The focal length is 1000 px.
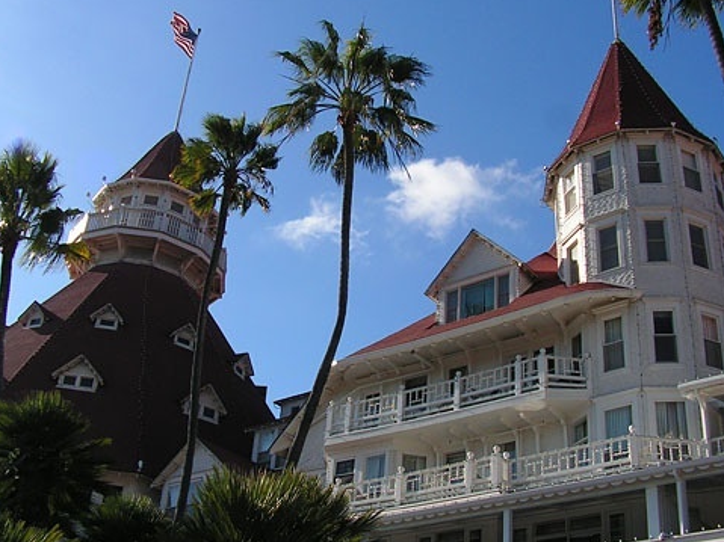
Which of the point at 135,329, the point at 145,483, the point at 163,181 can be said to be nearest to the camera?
the point at 145,483

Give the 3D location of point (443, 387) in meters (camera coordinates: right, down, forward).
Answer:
(2.58, 3.68, 31.54)

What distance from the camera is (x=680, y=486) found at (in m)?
22.4

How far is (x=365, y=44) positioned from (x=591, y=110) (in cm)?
790

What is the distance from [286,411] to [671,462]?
26.4 m

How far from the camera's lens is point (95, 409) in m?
40.8

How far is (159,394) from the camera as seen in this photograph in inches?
1708

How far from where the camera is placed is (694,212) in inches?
1178

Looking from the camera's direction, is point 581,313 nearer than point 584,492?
No

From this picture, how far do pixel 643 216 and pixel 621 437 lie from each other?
797 centimetres

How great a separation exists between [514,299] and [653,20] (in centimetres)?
1030

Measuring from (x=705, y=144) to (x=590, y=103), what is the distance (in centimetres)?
425

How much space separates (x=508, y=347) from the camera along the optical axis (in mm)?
30921

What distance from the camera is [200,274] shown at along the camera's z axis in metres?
54.4

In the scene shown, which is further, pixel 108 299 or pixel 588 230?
pixel 108 299

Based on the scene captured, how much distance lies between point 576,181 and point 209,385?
2064 centimetres

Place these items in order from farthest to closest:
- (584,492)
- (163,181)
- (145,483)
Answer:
(163,181), (145,483), (584,492)

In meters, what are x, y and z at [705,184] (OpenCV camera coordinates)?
(10.61, -2.66, 30.85)

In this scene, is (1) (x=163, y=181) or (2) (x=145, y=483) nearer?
(2) (x=145, y=483)

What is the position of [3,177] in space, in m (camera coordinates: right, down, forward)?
(-11.83, -3.09, 33.00)

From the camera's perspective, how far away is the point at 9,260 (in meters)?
32.2

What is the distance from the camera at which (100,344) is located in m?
44.6

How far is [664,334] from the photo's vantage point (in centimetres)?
2768
